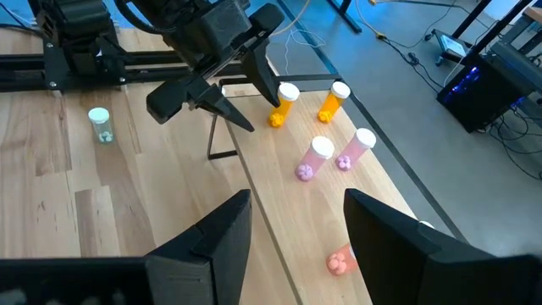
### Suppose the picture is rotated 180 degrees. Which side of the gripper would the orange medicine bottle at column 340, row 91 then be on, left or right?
left

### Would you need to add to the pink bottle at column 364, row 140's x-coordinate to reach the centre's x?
no

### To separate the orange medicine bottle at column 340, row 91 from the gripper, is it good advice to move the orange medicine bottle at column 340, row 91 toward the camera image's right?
yes

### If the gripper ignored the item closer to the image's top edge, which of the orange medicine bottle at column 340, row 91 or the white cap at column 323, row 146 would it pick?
the white cap

